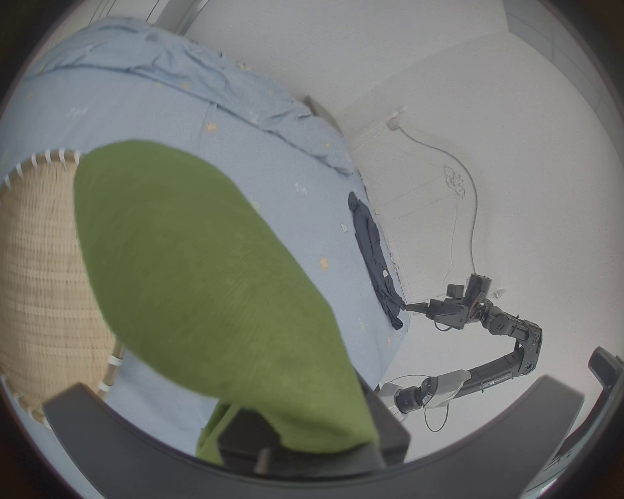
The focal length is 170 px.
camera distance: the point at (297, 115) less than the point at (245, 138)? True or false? False
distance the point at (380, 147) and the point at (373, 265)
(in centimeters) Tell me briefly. About 95.0 cm apart.
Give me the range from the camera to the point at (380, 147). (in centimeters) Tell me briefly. 108.8 cm or so.
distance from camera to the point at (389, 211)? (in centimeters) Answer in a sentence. It's 105.0 cm away.
